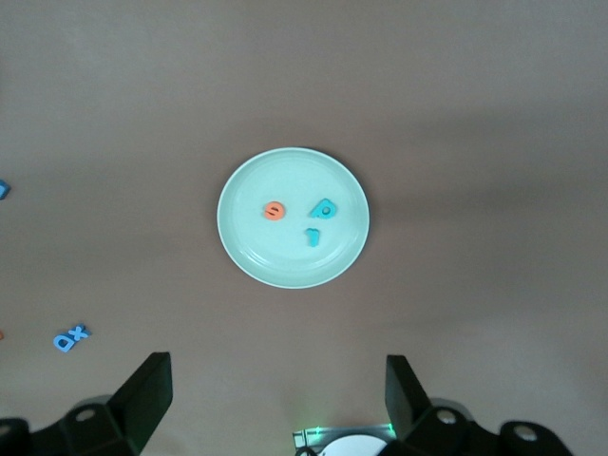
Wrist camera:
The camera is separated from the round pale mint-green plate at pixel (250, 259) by 51.8cm.
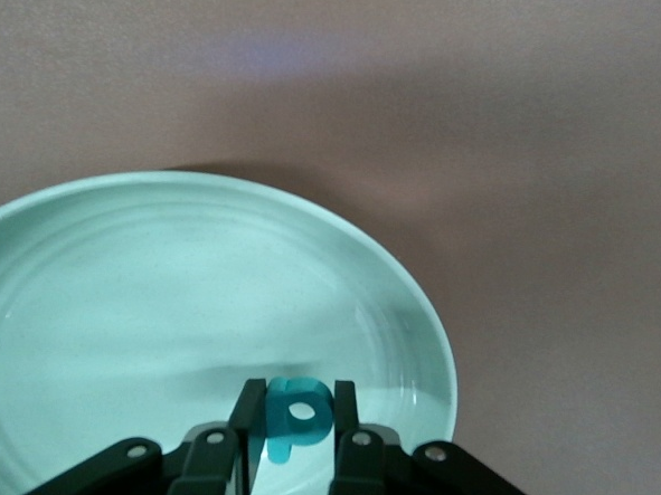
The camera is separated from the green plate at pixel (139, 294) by 15.4cm.
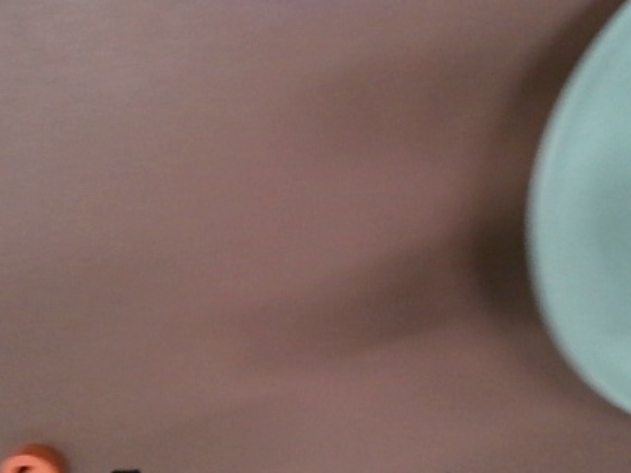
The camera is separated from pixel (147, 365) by 26.8cm.
